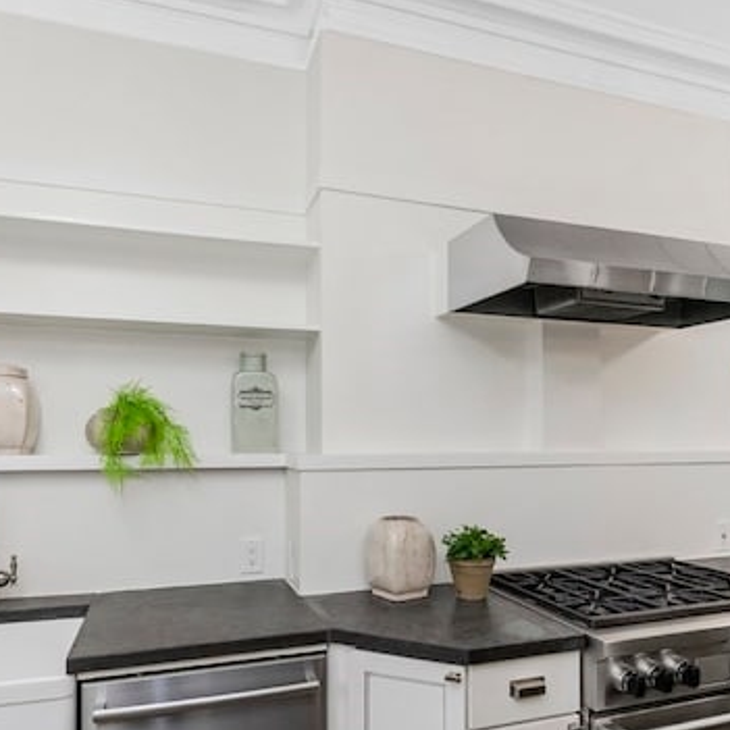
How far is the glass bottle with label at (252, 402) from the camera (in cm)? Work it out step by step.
Edges: (255, 352), (255, 453)
Physical size ≈ 34.8 cm
Apparent size = 453 - 352 = 101 px
Focal length ≈ 680 px
Distance from the camera = focal length * physical size / apparent size = 680 * 34.8 / 101 = 234.3 cm
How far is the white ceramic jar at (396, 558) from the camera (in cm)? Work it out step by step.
Edges: (400, 515), (400, 601)
Physical size ≈ 26.8 cm
Apparent size = 601 - 515 = 86 px
Distance from the camera = focal length * physical size / apparent size = 680 * 26.8 / 86 = 211.9 cm
